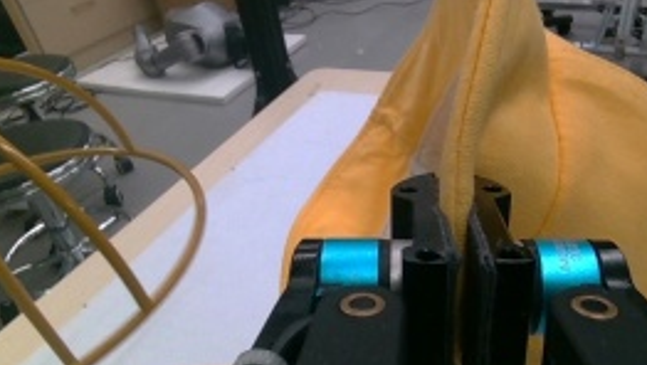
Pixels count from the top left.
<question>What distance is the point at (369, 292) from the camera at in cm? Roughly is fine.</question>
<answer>7 centimetres</answer>
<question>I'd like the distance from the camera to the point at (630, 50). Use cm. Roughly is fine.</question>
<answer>196 centimetres</answer>
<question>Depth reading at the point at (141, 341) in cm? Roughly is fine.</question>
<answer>41 centimetres</answer>
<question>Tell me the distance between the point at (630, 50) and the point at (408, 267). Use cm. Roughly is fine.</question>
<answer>229 centimetres</answer>
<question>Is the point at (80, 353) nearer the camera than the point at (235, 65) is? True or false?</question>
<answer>true</answer>
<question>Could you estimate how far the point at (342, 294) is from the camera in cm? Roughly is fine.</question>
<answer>7 centimetres</answer>
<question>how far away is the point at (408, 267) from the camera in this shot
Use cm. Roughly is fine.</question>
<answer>8 centimetres</answer>
